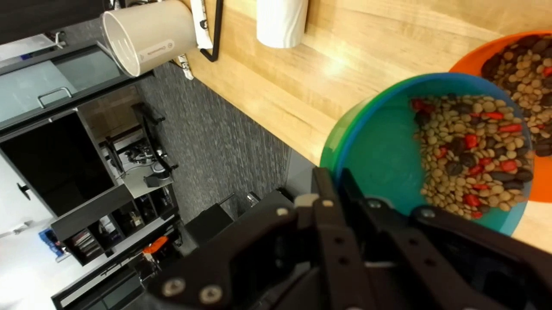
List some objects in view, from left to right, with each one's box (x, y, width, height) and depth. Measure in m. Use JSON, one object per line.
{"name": "glass-door cabinet", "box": [0, 42, 150, 93], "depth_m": 2.849}
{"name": "black monitor", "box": [0, 112, 114, 104], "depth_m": 3.226}
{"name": "black shelf", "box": [64, 228, 40, 37], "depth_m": 3.931}
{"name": "black shelf", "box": [88, 220, 36, 31], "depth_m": 4.145}
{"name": "beige plastic cup", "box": [102, 0, 95, 77], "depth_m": 0.449}
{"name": "black shelf", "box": [112, 201, 32, 37], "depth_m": 4.185}
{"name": "black metal frame", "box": [131, 102, 48, 72], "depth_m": 3.741}
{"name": "black shelf", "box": [134, 195, 24, 30], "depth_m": 4.419}
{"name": "black shelf", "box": [148, 188, 25, 28], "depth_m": 4.623}
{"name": "black metal frame", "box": [200, 0, 23, 62], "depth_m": 0.516}
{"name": "white cup", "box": [257, 0, 51, 48], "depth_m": 0.325}

